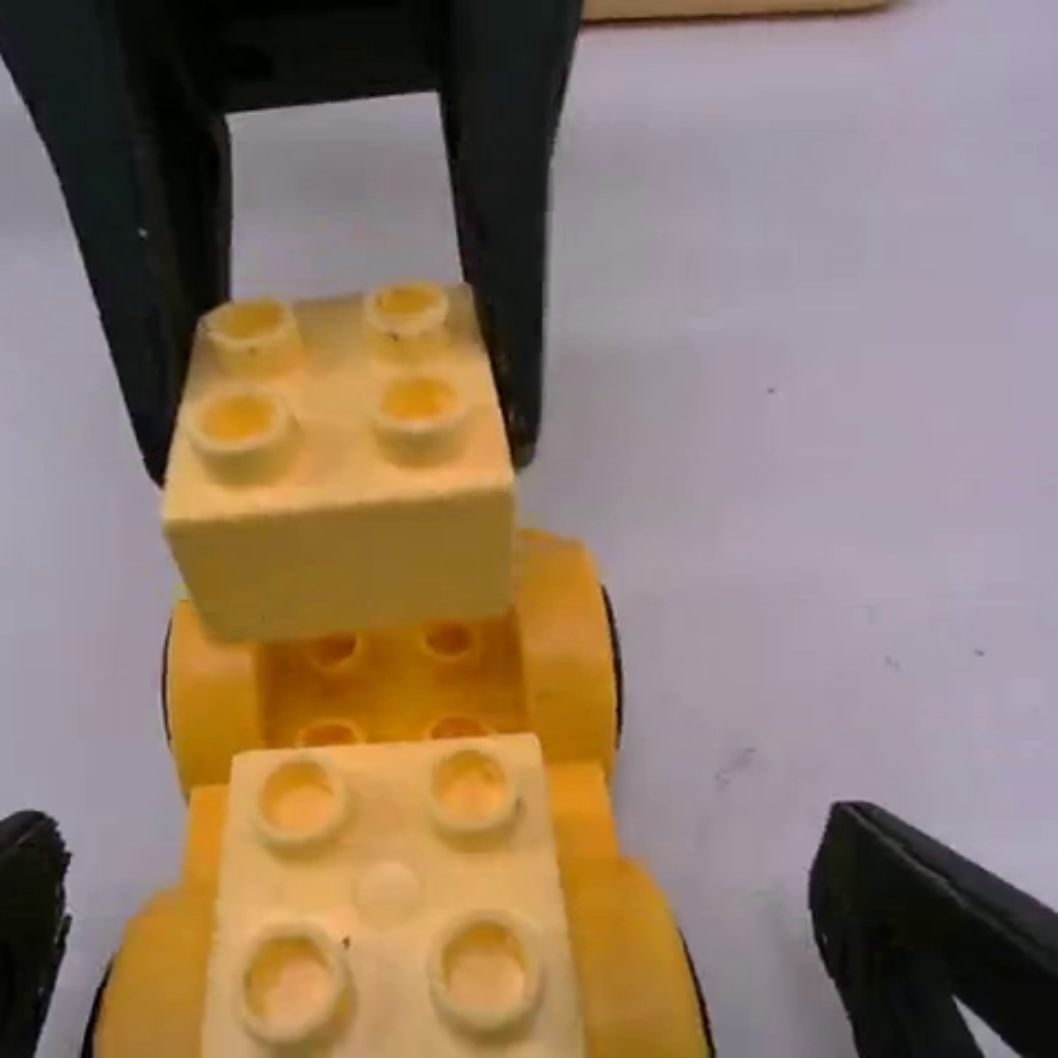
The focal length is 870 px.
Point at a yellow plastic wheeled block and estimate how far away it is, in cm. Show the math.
Pixel: (527, 671)
Opposite edges: (166, 670), (613, 649)
Size in pixels = √((613 - 166)² + (670 - 649)²) = 447 px
Physical size ≈ 5.5 cm
Depth = focal length · physical size / size in pixels = 870 · 5.5 / 447 = 10.7 cm
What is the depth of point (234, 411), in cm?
8.5
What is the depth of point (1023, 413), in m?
0.181
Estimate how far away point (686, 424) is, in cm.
18.3
